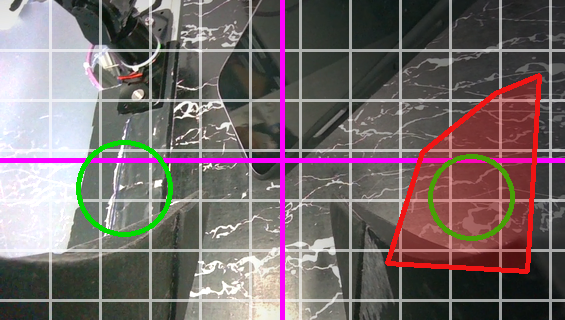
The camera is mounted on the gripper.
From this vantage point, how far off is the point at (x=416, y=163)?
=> 295 millimetres.
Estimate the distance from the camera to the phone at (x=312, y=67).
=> 115 millimetres.
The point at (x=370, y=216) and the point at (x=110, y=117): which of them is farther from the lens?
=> The point at (x=110, y=117).
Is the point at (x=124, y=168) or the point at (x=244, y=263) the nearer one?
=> The point at (x=244, y=263).
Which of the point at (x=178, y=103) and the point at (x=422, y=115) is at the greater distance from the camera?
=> The point at (x=178, y=103).
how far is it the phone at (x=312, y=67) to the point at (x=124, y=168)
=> 343 millimetres.
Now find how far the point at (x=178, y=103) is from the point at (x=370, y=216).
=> 356 millimetres.
